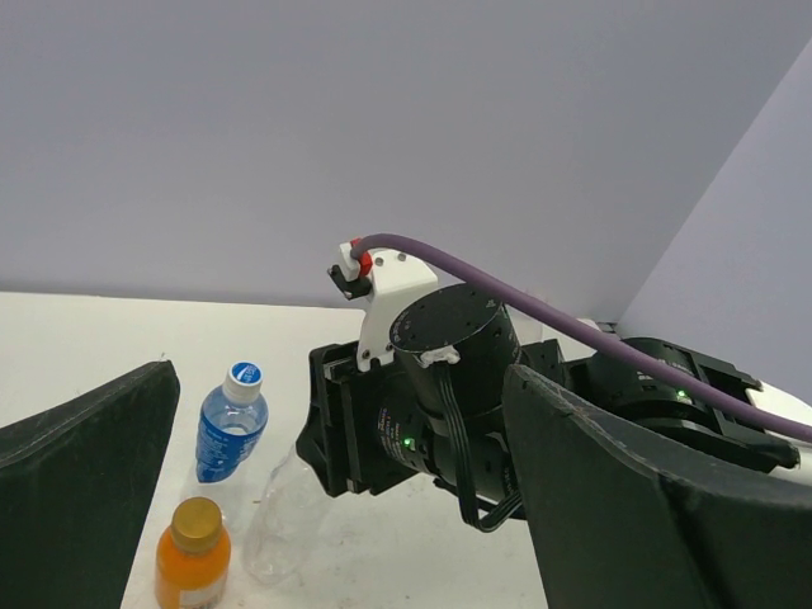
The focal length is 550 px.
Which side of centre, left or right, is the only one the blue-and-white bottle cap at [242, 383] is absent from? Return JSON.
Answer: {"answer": "right"}
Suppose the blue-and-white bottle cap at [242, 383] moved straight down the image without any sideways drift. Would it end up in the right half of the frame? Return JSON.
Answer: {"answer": "no"}
